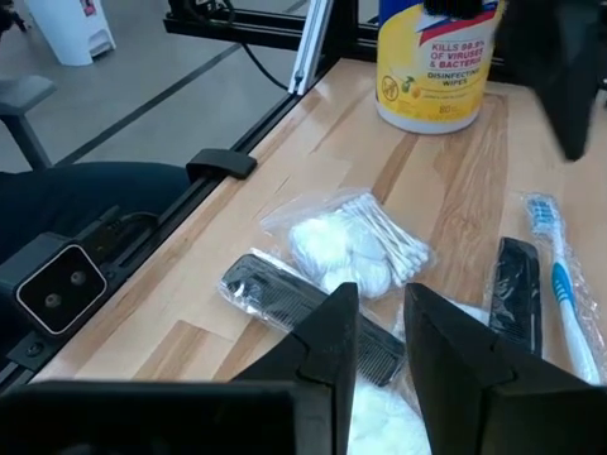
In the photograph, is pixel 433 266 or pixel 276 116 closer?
pixel 433 266

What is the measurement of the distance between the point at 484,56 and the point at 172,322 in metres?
0.331

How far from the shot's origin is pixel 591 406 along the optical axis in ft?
0.117

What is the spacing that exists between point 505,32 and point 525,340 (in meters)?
0.161

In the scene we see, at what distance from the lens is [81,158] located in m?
1.837

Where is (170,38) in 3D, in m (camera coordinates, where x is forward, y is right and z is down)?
(2.736, -0.851, -1.218)

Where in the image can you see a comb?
(305, 310)

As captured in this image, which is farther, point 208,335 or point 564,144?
point 208,335

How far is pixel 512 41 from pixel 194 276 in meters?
0.242

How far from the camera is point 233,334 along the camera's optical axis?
259mm

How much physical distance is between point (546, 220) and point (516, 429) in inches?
11.15

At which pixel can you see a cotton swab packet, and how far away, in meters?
(349, 247), 0.270 meters

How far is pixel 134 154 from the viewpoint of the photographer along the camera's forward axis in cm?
182.7

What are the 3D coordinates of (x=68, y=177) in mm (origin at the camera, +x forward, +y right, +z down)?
(636, -342, -73)

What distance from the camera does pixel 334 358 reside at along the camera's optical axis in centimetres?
6.6

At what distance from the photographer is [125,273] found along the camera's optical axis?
30.2 cm

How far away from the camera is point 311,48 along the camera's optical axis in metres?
0.471

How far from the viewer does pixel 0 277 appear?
23.8cm

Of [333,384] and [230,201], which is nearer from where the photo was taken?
[333,384]
